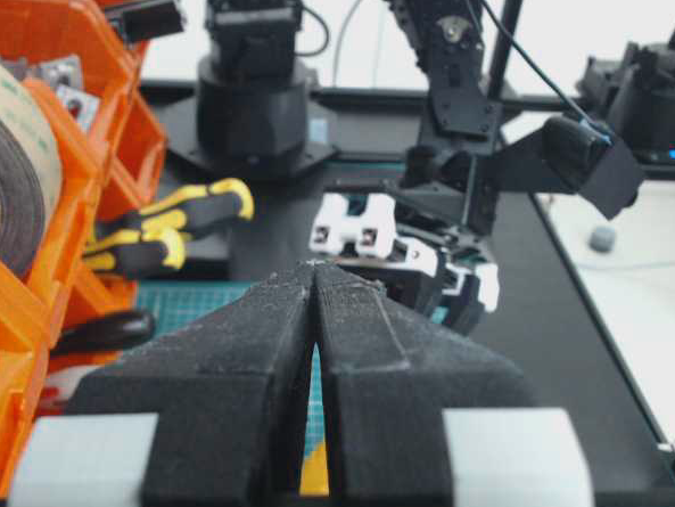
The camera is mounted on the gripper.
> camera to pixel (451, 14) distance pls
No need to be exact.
Around 47 cm.
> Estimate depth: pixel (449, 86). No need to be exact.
Around 48 cm.
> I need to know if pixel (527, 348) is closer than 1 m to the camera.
yes
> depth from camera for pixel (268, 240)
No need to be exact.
Roughly 66 cm from the viewpoint.
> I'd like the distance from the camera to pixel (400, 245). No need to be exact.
37 cm or so.
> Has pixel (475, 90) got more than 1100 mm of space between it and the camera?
no
